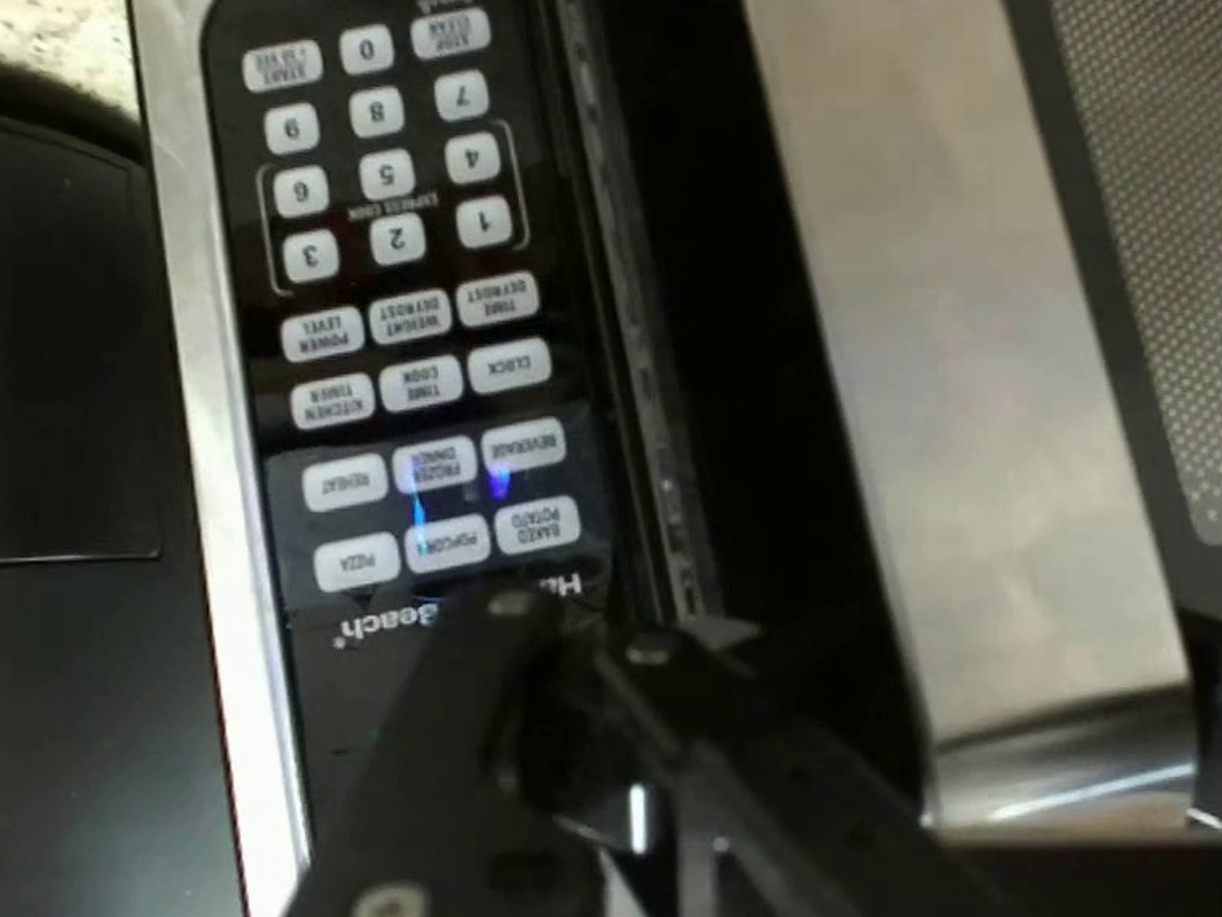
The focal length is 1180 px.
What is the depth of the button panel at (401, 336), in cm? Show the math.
Physical span: about 7.5 cm
Edges: (242, 360), (592, 309)
Span in the image = sqrt((592 - 242)^2 + (360 - 309)^2) = 354 px
Distance from the camera = focal length * physical span / span in the image = 1180 * 7.5 / 354 = 25.0 cm
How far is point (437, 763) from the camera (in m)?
0.102
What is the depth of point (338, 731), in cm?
23.7
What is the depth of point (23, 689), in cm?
33.2
